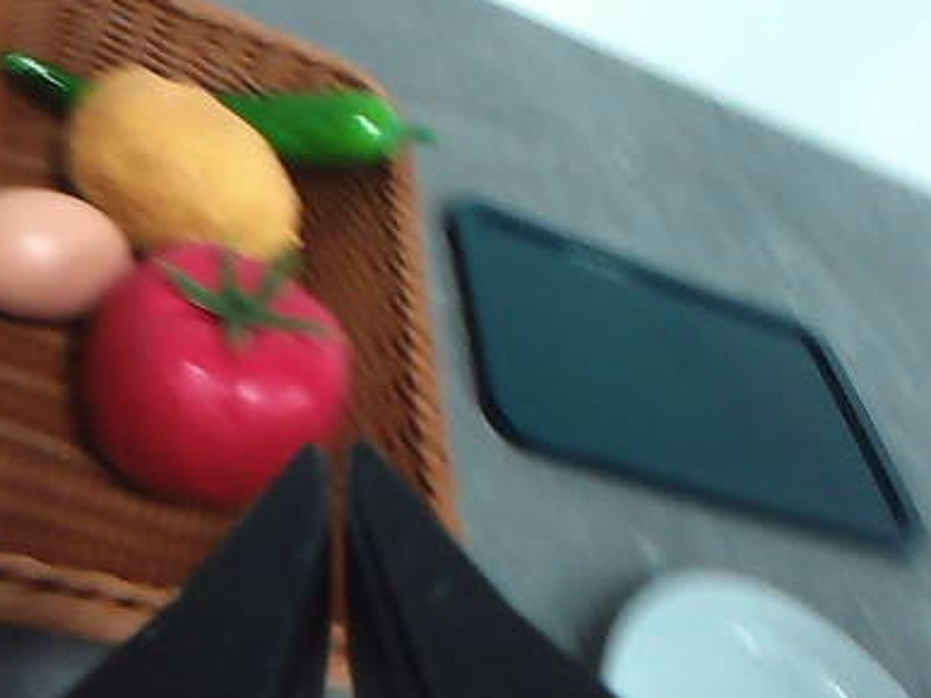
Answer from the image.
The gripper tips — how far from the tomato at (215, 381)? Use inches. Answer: 7.5
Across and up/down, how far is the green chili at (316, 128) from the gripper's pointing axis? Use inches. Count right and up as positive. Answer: -0.4, -2.2
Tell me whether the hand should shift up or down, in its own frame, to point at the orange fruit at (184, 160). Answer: down
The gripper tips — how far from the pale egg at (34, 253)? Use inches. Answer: 9.9
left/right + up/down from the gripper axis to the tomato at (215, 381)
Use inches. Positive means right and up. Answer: -1.4, -3.2
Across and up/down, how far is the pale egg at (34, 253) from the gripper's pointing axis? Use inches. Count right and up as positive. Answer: -3.9, -2.6
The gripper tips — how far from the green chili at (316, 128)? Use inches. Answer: 13.2
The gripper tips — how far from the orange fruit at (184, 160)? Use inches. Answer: 10.9
